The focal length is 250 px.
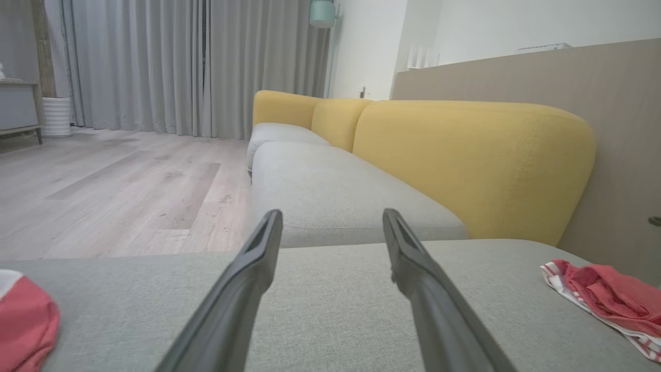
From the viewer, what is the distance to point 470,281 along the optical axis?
1.124 feet

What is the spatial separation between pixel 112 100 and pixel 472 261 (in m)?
3.87

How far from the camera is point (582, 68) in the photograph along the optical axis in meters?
0.74

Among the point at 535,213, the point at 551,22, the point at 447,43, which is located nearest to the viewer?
the point at 535,213

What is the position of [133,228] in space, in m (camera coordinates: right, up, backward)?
(-0.827, -0.126, -1.033)

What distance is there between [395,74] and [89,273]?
6.323ft

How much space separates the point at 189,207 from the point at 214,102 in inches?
93.94

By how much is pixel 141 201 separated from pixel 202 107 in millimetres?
2281

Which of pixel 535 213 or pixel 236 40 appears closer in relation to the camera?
pixel 535 213

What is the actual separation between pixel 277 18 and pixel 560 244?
3.55 meters

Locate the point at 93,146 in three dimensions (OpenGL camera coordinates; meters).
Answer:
(-2.076, 0.451, -2.119)

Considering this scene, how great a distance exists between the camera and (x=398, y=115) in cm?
116.5

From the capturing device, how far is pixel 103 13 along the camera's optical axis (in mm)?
2529

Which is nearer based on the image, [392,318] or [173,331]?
[173,331]

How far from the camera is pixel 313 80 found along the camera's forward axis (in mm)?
3415

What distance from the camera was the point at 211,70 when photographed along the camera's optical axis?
119.15 inches

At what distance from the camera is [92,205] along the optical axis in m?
1.15

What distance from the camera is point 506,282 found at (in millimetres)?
352

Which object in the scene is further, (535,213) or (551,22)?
(551,22)

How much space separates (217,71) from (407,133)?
2.91m

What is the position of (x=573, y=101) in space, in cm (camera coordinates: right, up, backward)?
(77.1, 30.9, -76.6)

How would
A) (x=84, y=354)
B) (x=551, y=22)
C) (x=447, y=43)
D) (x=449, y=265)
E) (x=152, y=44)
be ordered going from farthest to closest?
1. (x=152, y=44)
2. (x=447, y=43)
3. (x=551, y=22)
4. (x=449, y=265)
5. (x=84, y=354)

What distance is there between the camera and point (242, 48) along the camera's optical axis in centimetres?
304.5
